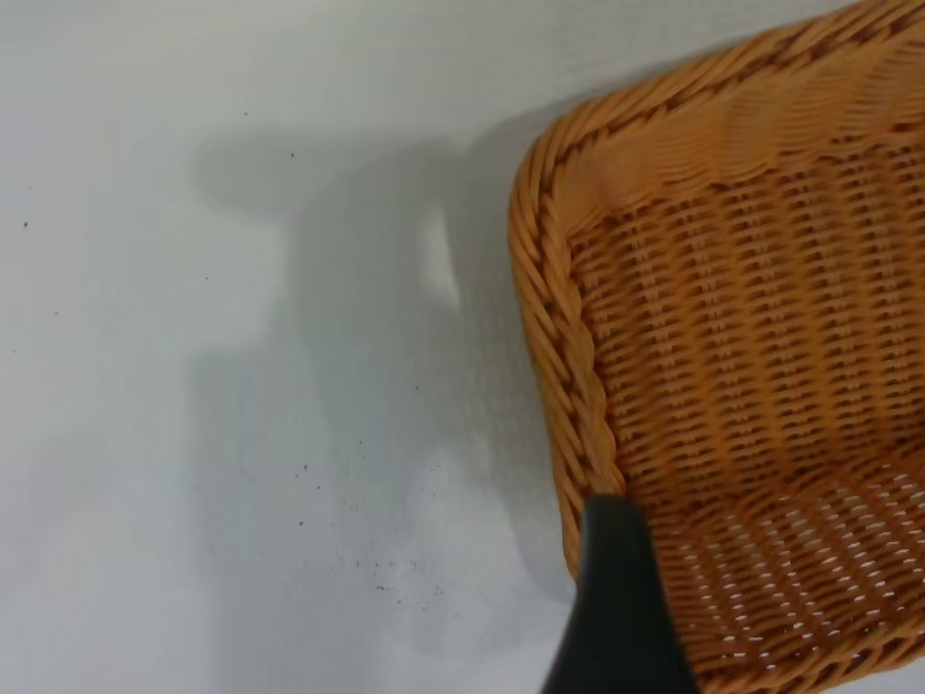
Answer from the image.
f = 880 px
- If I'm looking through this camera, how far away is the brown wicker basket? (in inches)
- 14.1 inches.
